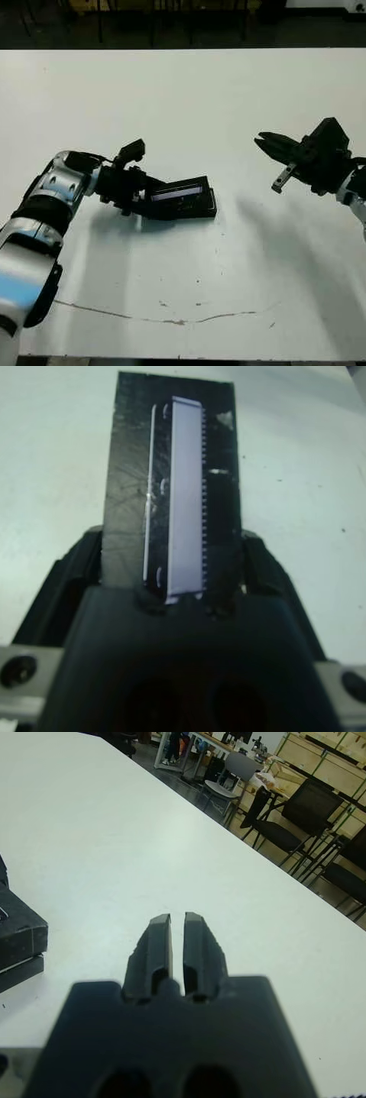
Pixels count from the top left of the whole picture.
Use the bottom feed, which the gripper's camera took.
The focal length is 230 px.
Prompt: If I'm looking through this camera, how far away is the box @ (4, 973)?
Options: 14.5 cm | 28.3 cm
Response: 14.5 cm

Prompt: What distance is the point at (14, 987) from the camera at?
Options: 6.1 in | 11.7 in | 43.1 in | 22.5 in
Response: 6.1 in

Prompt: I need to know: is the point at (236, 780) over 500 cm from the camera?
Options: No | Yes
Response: No

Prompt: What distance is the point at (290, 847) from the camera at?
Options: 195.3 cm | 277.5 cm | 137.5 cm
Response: 195.3 cm

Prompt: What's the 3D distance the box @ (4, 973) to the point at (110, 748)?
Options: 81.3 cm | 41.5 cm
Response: 81.3 cm

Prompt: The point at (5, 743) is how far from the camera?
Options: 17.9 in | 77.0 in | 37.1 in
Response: 17.9 in

